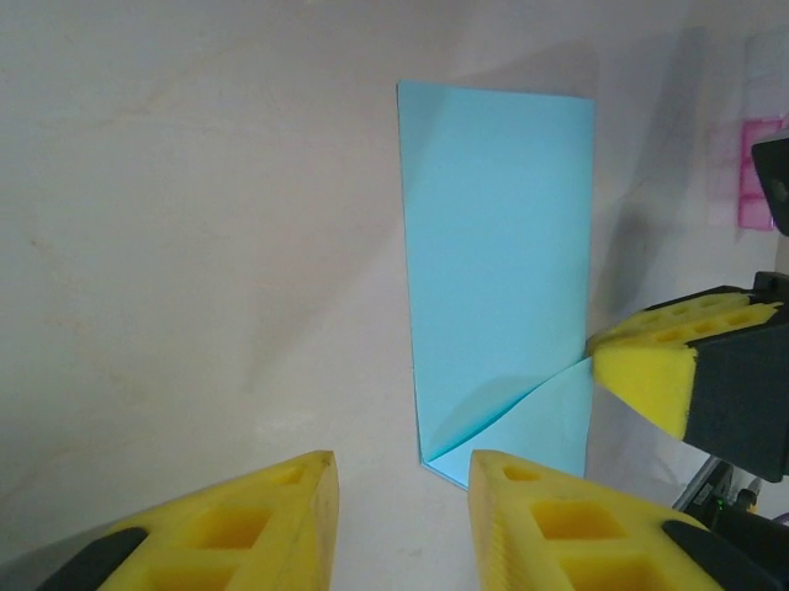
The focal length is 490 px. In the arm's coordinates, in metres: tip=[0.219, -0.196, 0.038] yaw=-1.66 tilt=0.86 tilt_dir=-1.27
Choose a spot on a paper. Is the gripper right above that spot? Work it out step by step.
Paper: pixel (499, 163)
Going straight down, the gripper lands at: (322, 436)
Offset right in the picture: about 0.067 m
Offset up in the picture: about 0.064 m
Picture right, in the arm's axes = (cos(yaw), sin(yaw)) = (cos(-1.66), sin(-1.66)) = (-0.089, -0.996)
Picture up, in the arm's axes = (-sin(yaw), cos(yaw)) = (0.996, -0.089)
Move = offset right * picture right + offset up * picture up = 0.067 * (-0.089, -0.996) + 0.064 * (0.996, -0.089) = (0.058, -0.072) m
New position = tip + move = (0.219, -0.196) + (0.058, -0.072) = (0.277, -0.268) m
Length of the move = sqrt(0.058^2 + (-0.072)^2) = 0.092 m
Lined up (within 0.02 m)? 0.092 >= 0.02, so no
